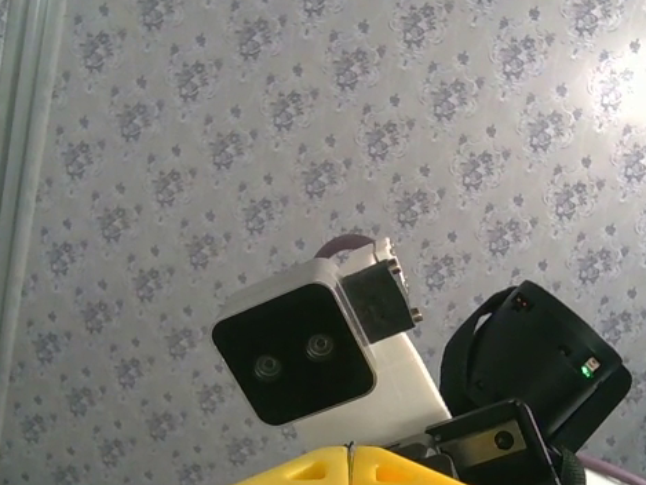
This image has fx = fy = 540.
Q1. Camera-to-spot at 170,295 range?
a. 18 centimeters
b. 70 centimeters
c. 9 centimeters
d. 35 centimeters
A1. b

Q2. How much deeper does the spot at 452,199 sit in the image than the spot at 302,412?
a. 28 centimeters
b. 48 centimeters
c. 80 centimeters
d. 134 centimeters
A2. b

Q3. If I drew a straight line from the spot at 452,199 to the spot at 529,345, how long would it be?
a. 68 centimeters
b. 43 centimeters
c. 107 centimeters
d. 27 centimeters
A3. b

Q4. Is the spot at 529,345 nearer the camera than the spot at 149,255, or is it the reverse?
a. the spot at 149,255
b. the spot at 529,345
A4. b

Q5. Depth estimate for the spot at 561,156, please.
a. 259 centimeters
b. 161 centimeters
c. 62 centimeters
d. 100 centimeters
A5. c

